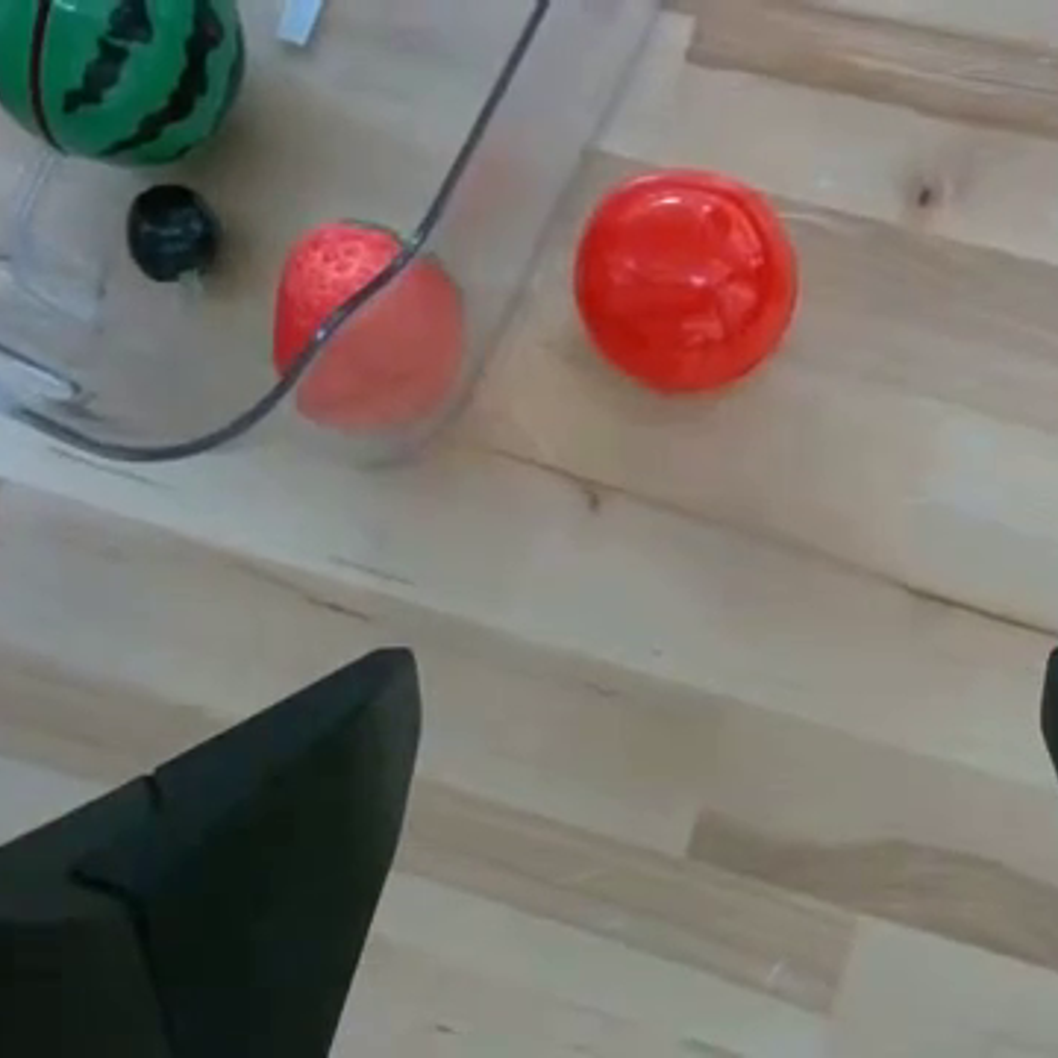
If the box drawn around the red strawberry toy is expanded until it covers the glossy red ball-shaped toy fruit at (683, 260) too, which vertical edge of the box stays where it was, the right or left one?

Left.

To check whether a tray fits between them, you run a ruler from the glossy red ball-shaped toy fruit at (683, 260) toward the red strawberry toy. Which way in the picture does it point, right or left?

Left.

